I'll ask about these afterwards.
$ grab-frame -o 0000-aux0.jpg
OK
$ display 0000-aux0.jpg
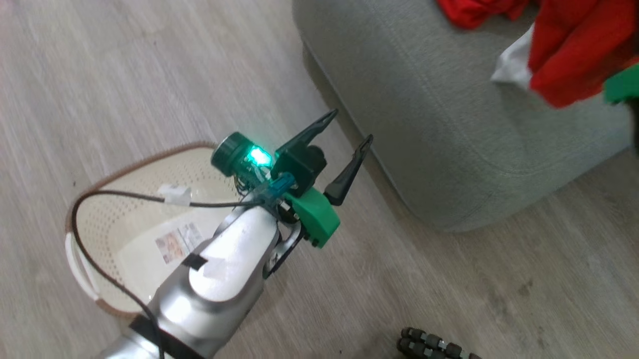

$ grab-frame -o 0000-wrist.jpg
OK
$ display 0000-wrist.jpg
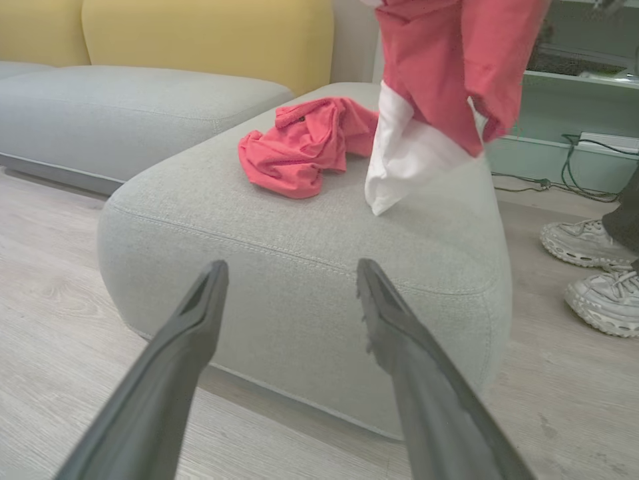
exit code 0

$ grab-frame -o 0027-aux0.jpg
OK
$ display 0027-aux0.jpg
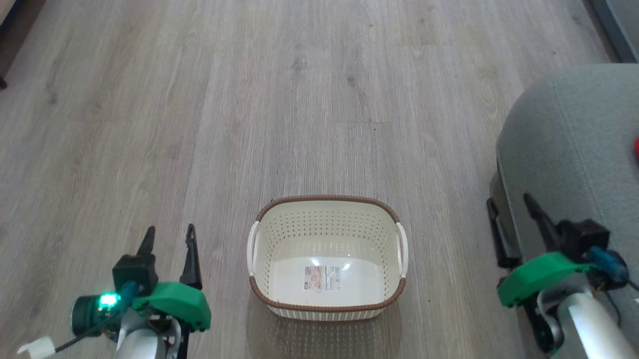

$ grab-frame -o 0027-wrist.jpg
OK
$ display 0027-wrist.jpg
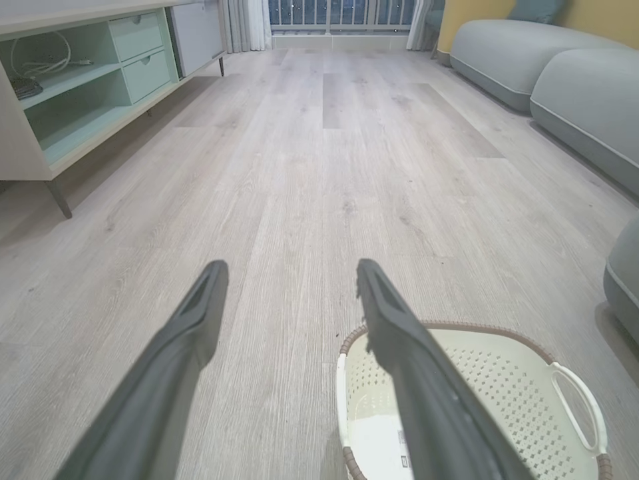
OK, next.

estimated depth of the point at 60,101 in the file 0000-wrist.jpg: 97 centimeters
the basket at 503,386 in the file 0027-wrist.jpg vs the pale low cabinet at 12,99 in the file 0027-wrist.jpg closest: The basket
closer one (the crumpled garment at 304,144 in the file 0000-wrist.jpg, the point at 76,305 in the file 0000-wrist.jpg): The crumpled garment at 304,144 in the file 0000-wrist.jpg
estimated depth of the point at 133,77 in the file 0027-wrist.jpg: 124 centimeters
